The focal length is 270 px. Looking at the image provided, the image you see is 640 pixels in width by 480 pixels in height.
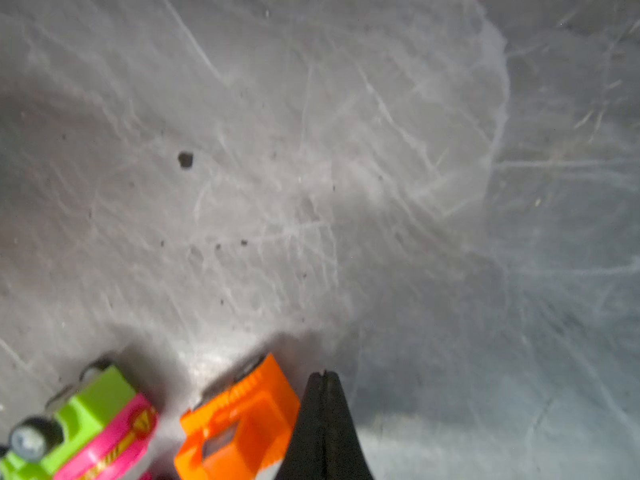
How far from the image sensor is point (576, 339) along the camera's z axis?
10.2cm

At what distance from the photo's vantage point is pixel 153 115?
0.114m

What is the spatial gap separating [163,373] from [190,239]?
0.180 ft

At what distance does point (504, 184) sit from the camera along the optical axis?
10.3 centimetres

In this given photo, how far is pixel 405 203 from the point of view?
106 mm

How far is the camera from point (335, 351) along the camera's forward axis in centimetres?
11.0

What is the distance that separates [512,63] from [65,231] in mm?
196

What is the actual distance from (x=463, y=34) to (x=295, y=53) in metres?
0.066

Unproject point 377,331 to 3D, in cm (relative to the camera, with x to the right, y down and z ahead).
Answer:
(2.3, 3.4, 10.9)

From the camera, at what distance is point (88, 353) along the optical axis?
0.392 ft

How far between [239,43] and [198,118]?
3.4cm

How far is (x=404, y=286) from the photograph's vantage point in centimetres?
10.7

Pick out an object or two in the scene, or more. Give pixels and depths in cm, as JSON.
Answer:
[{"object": "orange car", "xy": [239, 424], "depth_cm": 8.6}]

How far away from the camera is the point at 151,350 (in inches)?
4.61

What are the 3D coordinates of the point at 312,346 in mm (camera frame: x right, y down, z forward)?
(-3, 40, 111)
